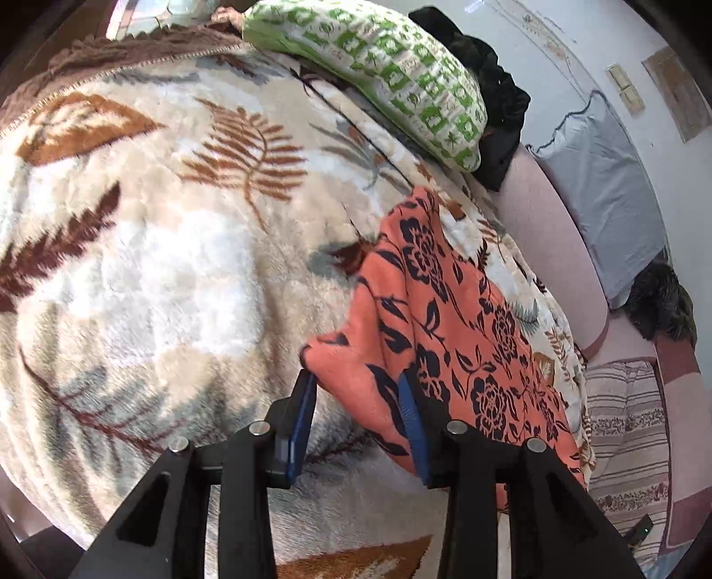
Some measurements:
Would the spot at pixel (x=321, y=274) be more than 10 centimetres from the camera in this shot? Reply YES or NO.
YES

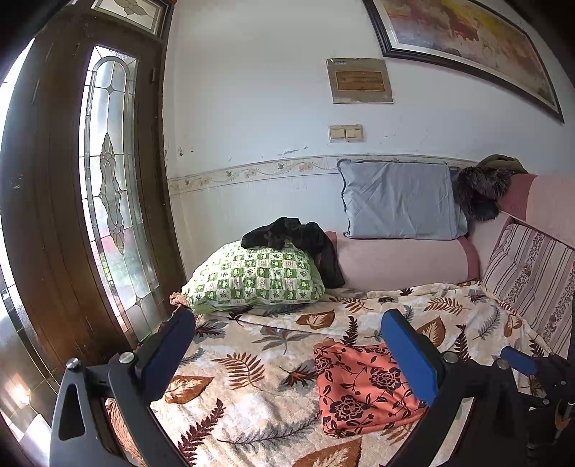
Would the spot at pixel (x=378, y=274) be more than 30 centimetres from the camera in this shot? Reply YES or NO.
YES

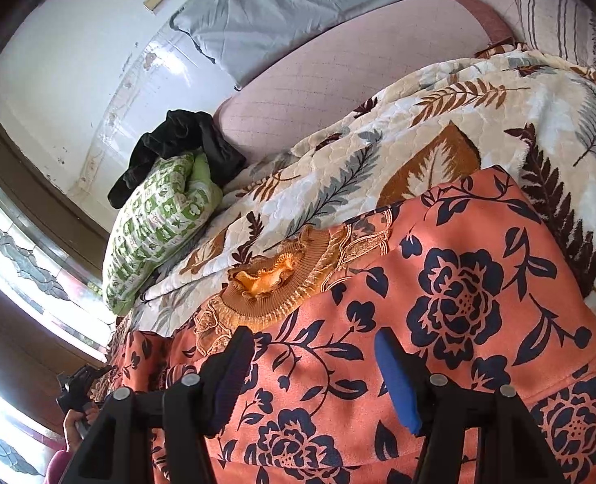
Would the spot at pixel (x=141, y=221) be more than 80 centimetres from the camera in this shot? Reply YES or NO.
NO

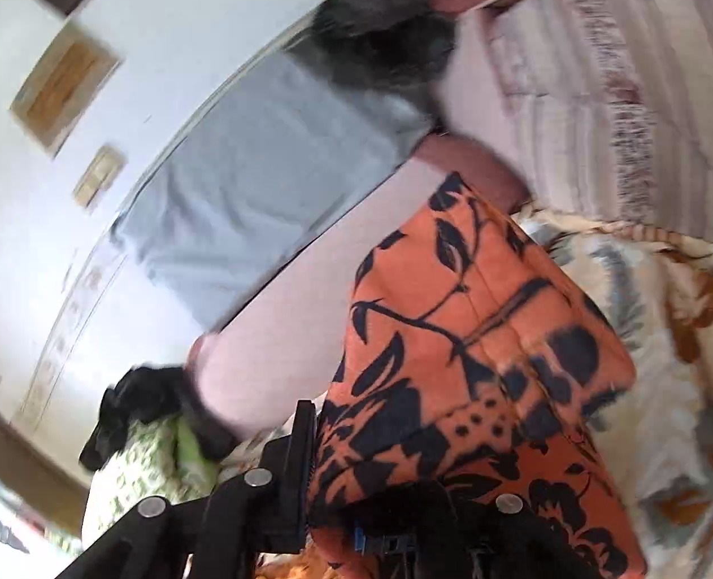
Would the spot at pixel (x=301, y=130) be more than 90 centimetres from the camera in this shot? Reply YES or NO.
NO

